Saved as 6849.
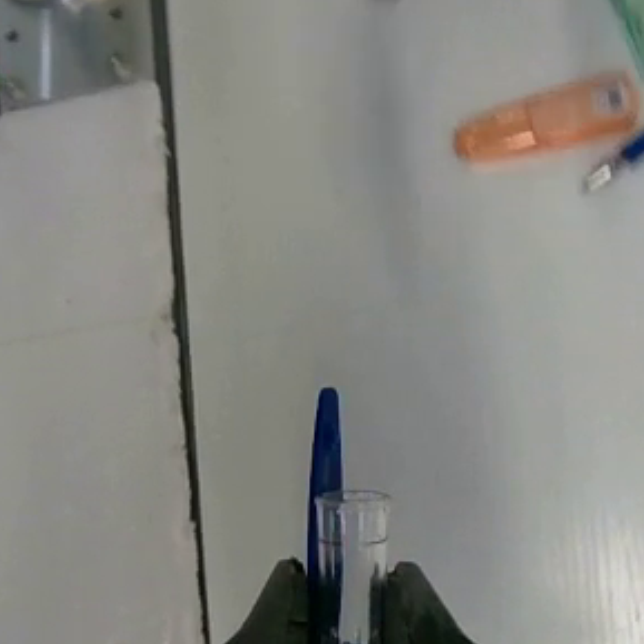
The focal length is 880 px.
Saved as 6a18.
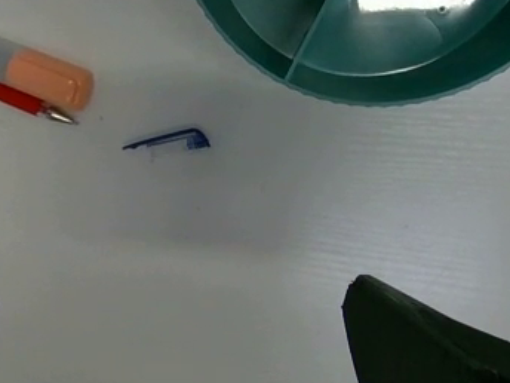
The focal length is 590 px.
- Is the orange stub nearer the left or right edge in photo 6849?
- Right.
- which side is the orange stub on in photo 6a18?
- Left.
